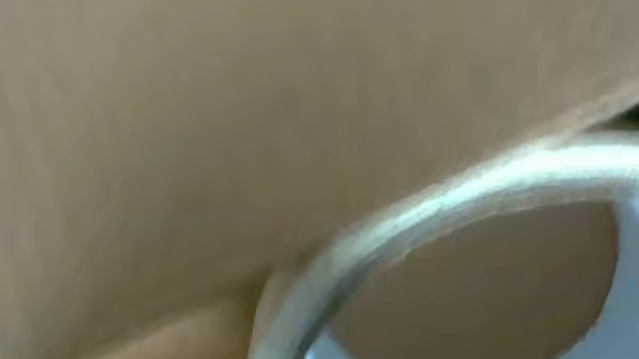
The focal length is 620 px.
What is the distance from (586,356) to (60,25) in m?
0.15

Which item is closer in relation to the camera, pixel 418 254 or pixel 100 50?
pixel 100 50

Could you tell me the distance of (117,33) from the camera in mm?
61

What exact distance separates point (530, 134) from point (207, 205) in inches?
1.11

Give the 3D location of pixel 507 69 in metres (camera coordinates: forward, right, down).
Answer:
(0.052, 0.015, -0.009)

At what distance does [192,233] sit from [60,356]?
18 millimetres

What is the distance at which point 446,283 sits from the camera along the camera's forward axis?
0.16m

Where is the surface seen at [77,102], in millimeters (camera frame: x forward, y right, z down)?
(60, -24, -8)

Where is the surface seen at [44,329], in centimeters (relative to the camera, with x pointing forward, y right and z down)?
(5.8, -2.7, 1.4)

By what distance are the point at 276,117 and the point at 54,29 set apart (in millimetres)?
26

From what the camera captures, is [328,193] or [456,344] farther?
[456,344]

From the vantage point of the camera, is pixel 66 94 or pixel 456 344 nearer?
pixel 66 94

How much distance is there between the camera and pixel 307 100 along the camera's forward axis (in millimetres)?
55

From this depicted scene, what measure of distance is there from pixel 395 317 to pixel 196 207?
0.12m

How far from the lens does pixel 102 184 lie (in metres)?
0.06

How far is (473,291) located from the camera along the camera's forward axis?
16.3cm

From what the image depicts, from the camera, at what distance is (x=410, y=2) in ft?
0.18

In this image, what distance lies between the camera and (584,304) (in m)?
0.16

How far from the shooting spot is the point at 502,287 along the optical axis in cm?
16.2

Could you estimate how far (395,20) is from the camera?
5.5 centimetres

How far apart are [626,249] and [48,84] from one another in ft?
0.46
